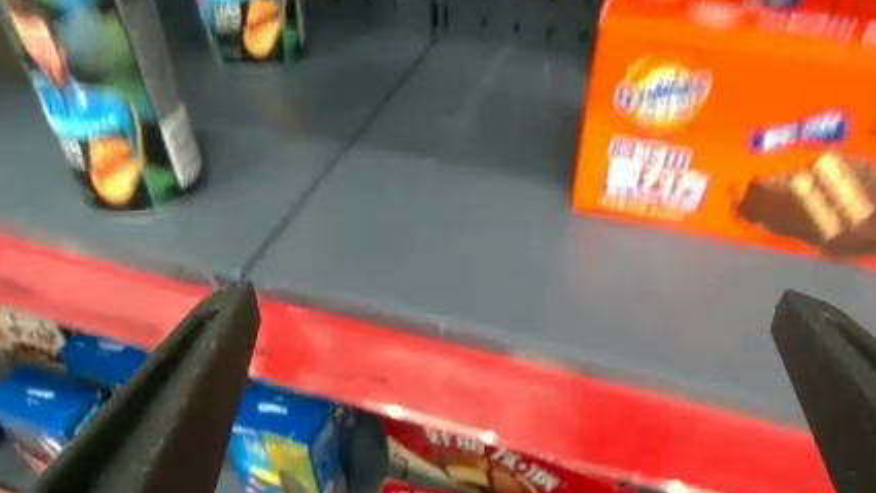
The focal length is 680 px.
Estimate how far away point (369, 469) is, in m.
0.682
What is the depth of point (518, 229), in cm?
34.6
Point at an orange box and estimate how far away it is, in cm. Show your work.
Pixel: (798, 130)
Edge pixels: (801, 251), (827, 16)
Size in the image = √((827 − 801)² + (251 − 16)²) = 236 px
Actual size ≈ 10.9 cm
Depth = focal length × actual size / size in the image = 680 × 10.9 / 236 = 31.4 cm
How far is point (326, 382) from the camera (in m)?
0.315
